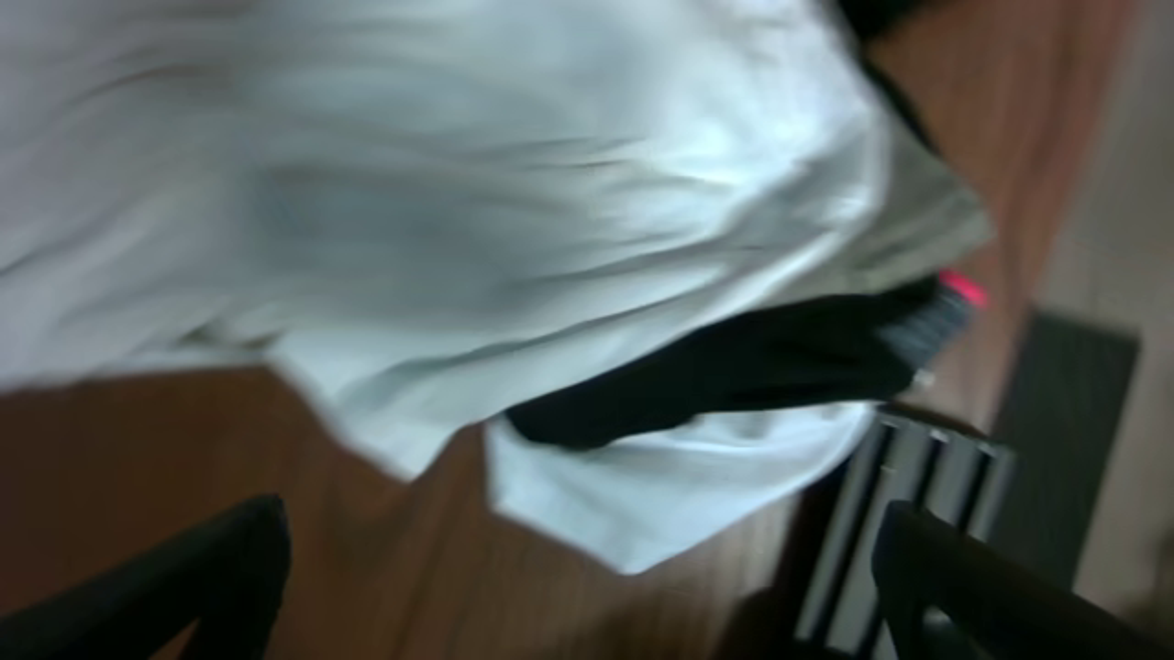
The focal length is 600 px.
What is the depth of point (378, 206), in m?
0.205
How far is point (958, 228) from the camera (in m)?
0.200
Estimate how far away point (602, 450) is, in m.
0.236
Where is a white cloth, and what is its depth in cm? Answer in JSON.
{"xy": [637, 497], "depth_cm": 23.9}
